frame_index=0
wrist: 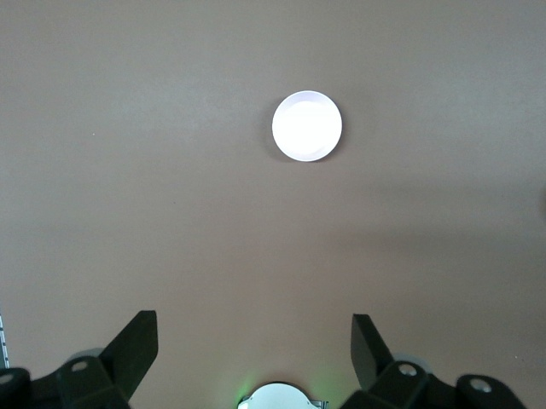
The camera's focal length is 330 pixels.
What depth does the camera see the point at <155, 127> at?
about 24.7 inches
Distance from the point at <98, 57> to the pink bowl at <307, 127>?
about 16.2 inches
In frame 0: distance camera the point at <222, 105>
about 24.1 inches
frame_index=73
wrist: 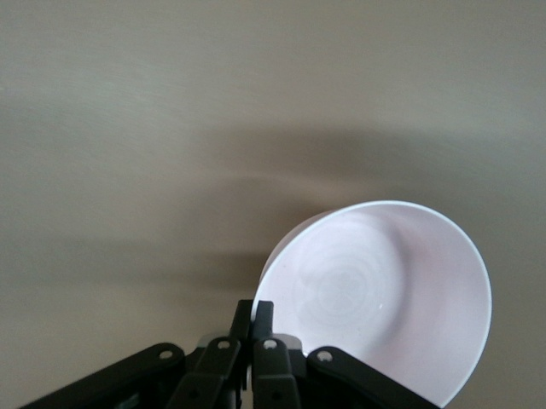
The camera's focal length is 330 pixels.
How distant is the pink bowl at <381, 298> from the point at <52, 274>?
about 8.1 inches
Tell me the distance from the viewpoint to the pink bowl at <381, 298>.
about 7.3 inches
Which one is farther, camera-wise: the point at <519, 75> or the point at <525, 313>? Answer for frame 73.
the point at <525, 313>
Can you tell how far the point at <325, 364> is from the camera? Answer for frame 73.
about 4.2 inches
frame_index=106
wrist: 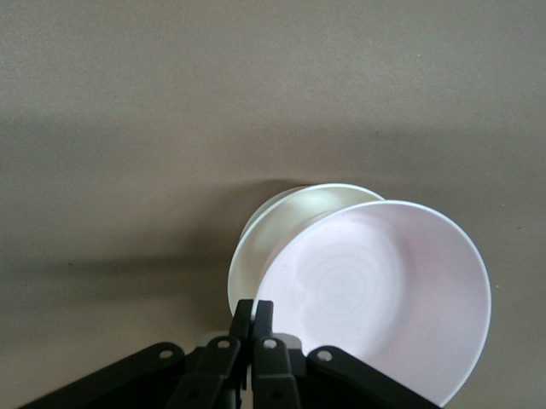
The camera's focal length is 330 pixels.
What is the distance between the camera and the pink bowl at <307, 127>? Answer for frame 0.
about 23.7 inches
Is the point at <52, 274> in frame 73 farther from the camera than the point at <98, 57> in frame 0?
no
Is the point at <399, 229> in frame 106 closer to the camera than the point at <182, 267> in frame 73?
yes
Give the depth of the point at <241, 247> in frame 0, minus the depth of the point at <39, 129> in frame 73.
18.3 inches
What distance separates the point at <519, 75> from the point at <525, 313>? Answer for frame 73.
about 6.9 inches
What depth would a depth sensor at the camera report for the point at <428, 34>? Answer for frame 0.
about 22.2 inches
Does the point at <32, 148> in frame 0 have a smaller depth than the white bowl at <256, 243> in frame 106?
no
